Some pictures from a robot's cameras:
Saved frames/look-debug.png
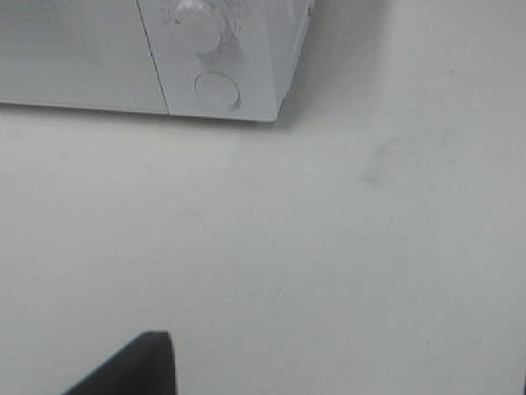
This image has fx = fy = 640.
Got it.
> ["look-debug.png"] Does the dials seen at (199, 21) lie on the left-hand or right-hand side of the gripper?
The side of the gripper that the dials seen at (199, 21) is on is the left.
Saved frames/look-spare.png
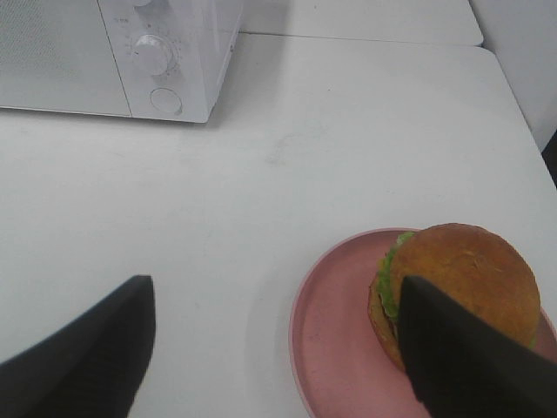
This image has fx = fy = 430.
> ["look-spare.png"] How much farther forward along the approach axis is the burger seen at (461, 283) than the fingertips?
The approach depth from the fingertips to the burger seen at (461, 283) is about 10.9cm.
